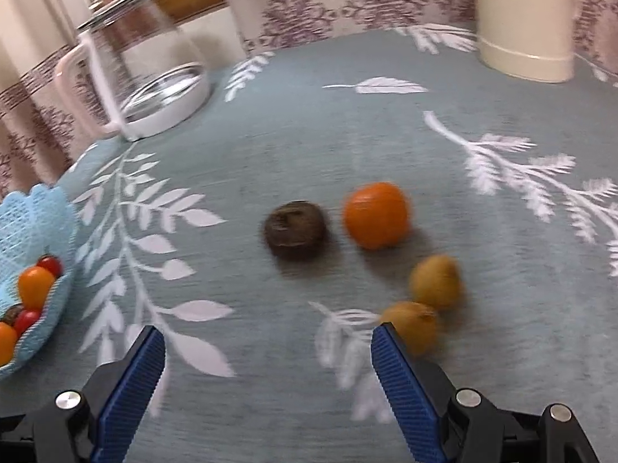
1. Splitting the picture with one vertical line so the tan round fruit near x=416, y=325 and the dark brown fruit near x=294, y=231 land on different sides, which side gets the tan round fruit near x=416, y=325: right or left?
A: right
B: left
A
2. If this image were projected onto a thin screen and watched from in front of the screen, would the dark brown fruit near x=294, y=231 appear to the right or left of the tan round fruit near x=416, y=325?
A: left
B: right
A
